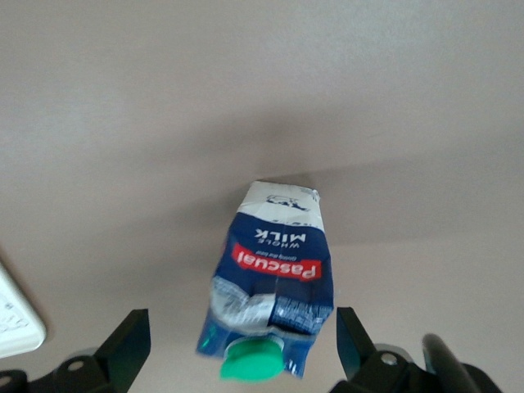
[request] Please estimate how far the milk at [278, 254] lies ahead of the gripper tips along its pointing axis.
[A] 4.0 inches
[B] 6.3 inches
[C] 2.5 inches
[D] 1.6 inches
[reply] [D]
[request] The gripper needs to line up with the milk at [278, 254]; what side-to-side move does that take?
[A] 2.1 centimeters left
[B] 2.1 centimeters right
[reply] [B]
